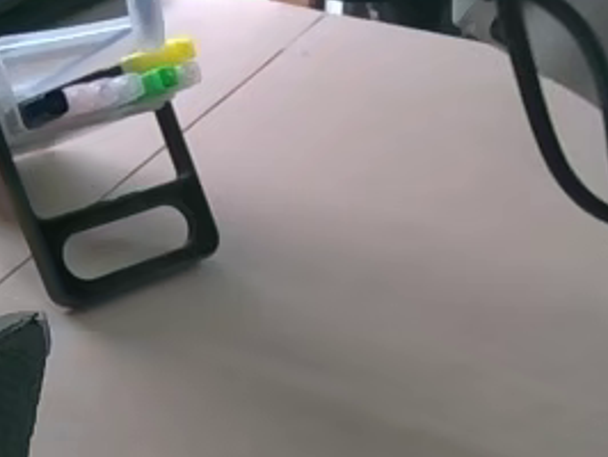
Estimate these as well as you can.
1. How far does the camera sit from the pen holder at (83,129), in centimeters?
35.0 centimeters.
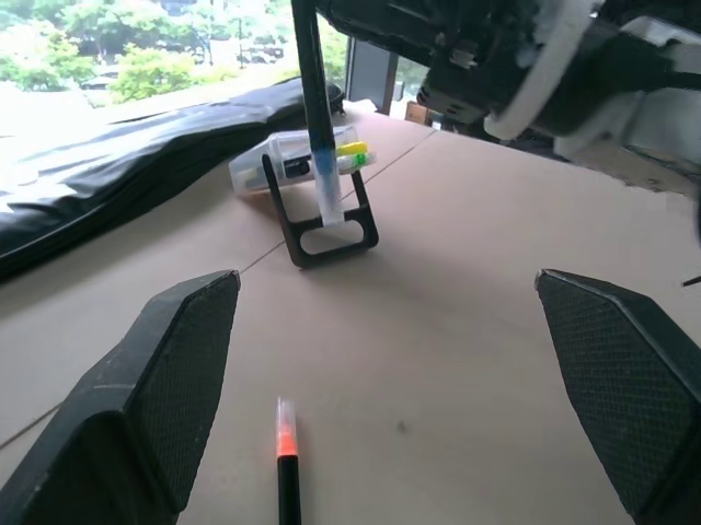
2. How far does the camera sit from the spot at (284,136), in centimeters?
32.3 centimeters.
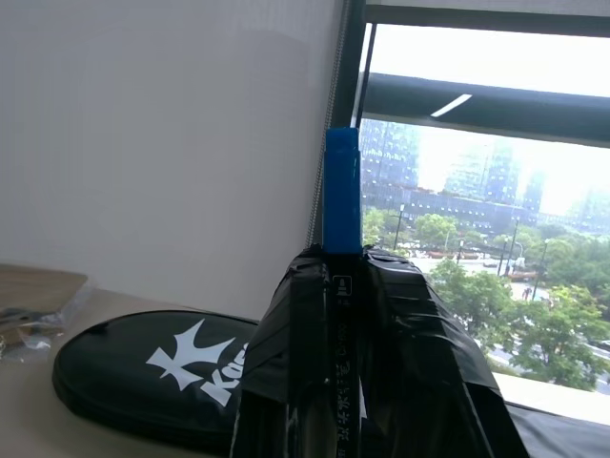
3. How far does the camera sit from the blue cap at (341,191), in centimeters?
9.1 centimeters.
